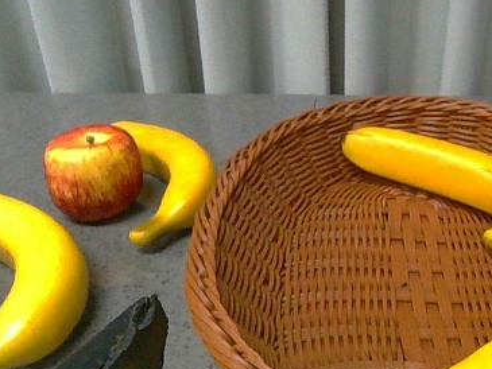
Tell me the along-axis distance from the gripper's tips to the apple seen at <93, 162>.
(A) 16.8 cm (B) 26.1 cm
B
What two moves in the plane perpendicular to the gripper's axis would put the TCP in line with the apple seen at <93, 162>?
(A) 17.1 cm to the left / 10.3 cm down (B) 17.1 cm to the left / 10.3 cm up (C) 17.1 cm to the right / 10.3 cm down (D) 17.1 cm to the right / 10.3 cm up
A
